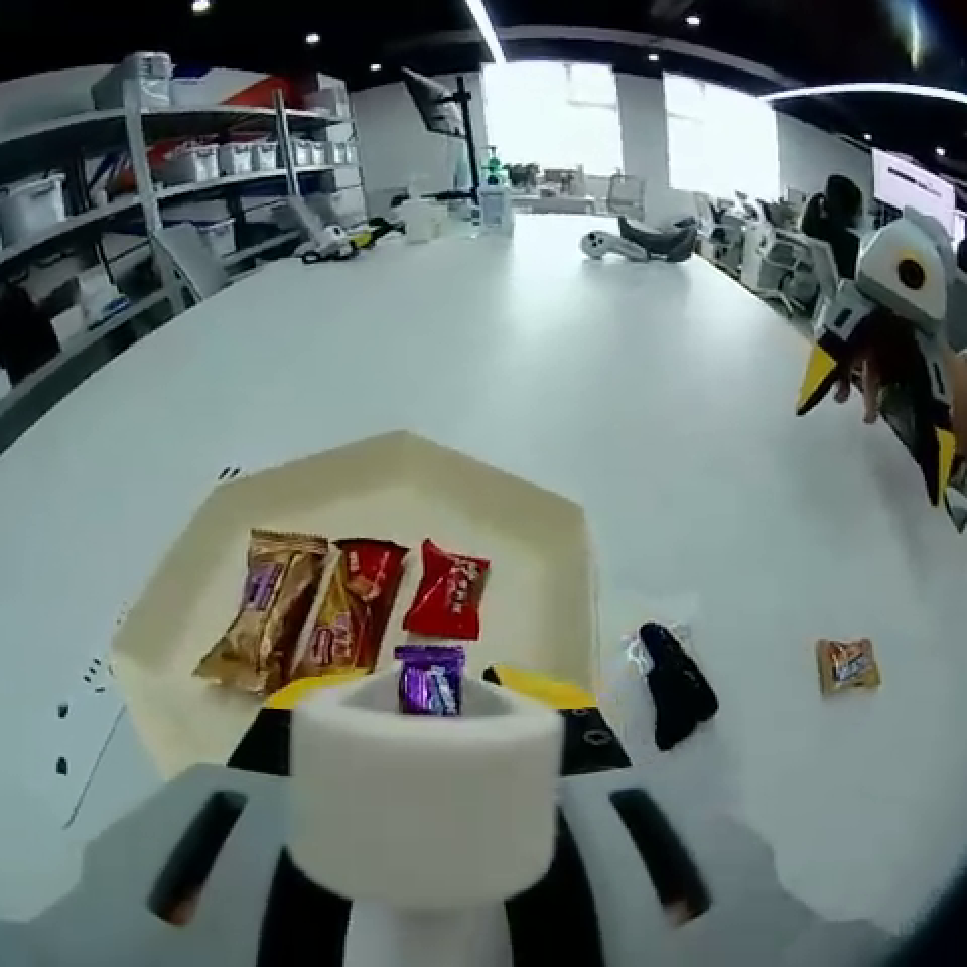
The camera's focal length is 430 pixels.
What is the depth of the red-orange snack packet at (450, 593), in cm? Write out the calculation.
True size ≈ 2.5 cm
Endpoints: (420, 586), (479, 601)
Size in pixels = √((479 − 420)² + (601 − 586)²) = 61 px
Depth = focal length × true size ÷ size in pixels = 430 × 2.5 ÷ 61 = 17.6 cm
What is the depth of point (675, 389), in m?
0.30
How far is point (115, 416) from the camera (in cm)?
41.8
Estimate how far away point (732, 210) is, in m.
3.14
